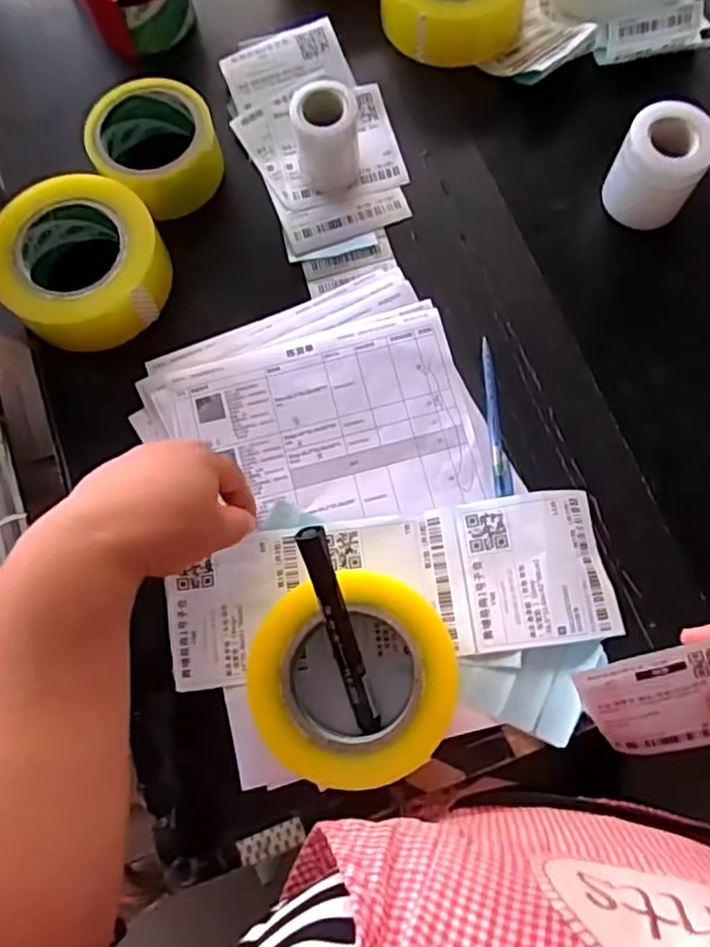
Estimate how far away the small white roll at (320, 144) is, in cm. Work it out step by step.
Edge pixels: (322, 79), (327, 194)
Real span parallel to the image plane: about 9.0 cm
Span in the image = sqrt((327 - 322)^2 + (194 - 79)^2) = 115 px
Focal length: about 670 px
Distance = focal length * real span / span in the image = 670 * 9.0 / 115 = 52.4 cm
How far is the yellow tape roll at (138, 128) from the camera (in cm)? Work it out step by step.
Edge pixels: (157, 77), (157, 221)
Real span parallel to the image plane: about 11.5 cm
Span in the image = 221 - 77 = 144 px
Distance = focal length * real span / span in the image = 670 * 11.5 / 144 = 53.5 cm
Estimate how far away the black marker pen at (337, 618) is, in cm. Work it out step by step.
Edge pixels: (307, 527), (374, 734)
Real span parallel to the image plane: about 13.1 cm
Span in the image = sqrt((374 - 307)^2 + (734 - 527)^2) = 218 px
Distance = focal length * real span / span in the image = 670 * 13.1 / 218 = 40.3 cm
